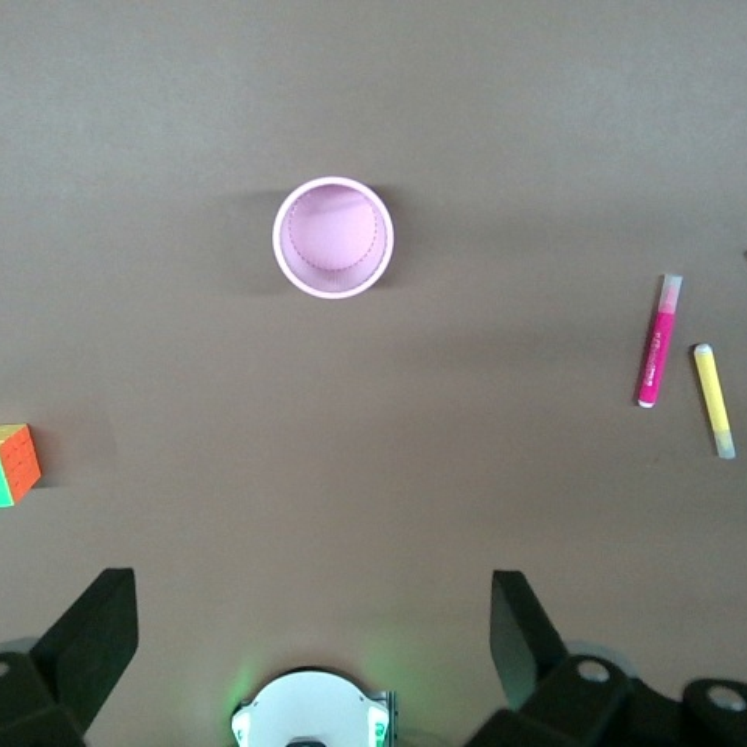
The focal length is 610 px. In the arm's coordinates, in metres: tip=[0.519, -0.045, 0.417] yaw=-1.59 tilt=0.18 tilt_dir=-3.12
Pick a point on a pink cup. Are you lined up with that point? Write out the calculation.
Pink cup: at (333, 238)
Where the gripper would land: (335, 326)
Offset right in the picture: about 0.000 m
Offset up in the picture: about 0.082 m
Picture right, in the arm's axes = (cos(yaw), sin(yaw)) = (cos(-1.59), sin(-1.59)) = (-0.019, -1.000)
Picture up, in the arm's axes = (-sin(yaw), cos(yaw)) = (1.000, -0.019)
Move = offset right * picture right + offset up * picture up = 0.000 * (-0.019, -1.000) + 0.082 * (1.000, -0.019) = (0.082, -0.002) m
Target = tip + move = (0.519, -0.045) + (0.082, -0.002) = (0.601, -0.047) m
Distance to move = sqrt(0.082^2 + (-0.002)^2) = 0.082 m
Lined up (within 0.02 m)? 0.082 >= 0.02, so no
